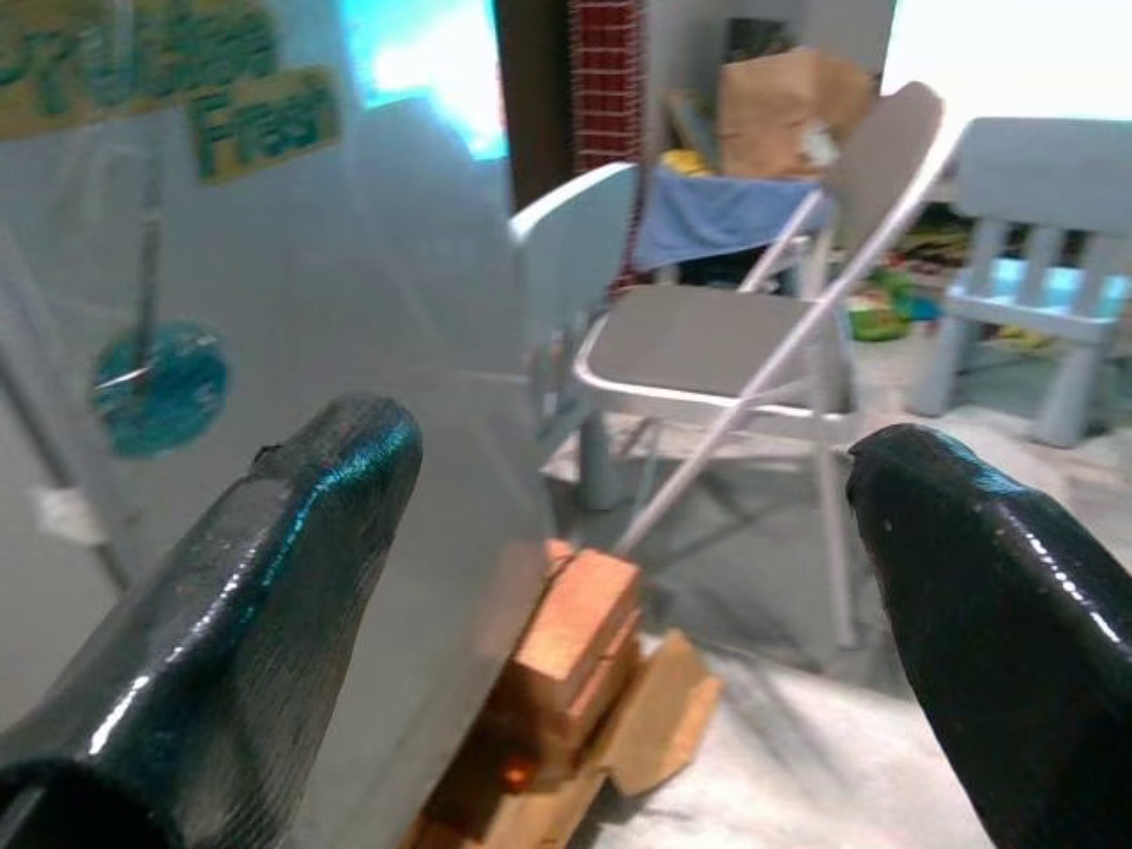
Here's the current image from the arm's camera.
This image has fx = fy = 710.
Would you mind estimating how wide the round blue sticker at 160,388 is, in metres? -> Something like 0.070 metres.
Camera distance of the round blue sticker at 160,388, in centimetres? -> 35.5 centimetres or so.
